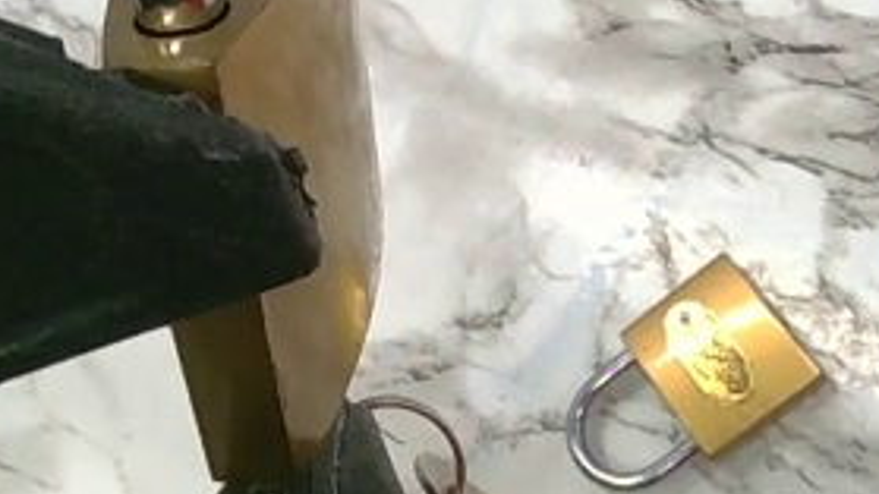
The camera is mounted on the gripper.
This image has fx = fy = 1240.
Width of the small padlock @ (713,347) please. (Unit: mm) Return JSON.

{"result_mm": 35}

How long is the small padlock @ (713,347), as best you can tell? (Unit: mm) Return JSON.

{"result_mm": 56}

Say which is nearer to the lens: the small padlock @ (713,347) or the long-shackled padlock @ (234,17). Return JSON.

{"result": "long-shackled padlock"}

